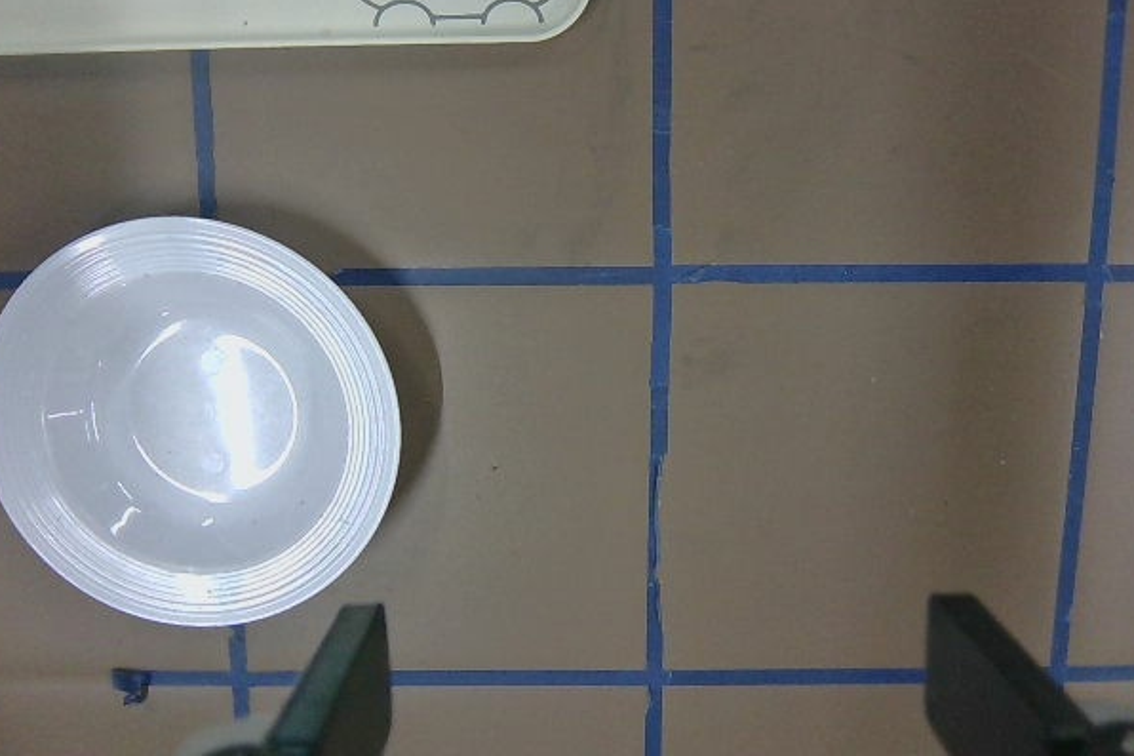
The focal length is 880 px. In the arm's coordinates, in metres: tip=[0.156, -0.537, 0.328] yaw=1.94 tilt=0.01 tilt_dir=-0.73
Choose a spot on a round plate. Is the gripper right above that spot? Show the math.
Round plate: pixel (191, 421)
Going straight down, the gripper lands at: (615, 346)
Gap right in the image ≈ -0.237 m
Gap up in the image ≈ -0.039 m
Image right, in the arm's axes = (cos(yaw), sin(yaw)) = (cos(1.94), sin(1.94)) = (-0.361, 0.933)
Image up, in the arm's axes = (-sin(yaw), cos(yaw)) = (-0.933, -0.361)
Move = gap right * image right + gap up * image up = -0.237 * (-0.361, 0.933) + (-0.039) * (-0.933, -0.361) = (0.122, -0.207) m
New position = tip + move = (0.156, -0.537) + (0.122, -0.207) = (0.278, -0.744) m
Distance to move = sqrt(0.122^2 + (-0.207)^2) = 0.240 m
Lined up (within 0.02 m)? 0.240 >= 0.02, so no
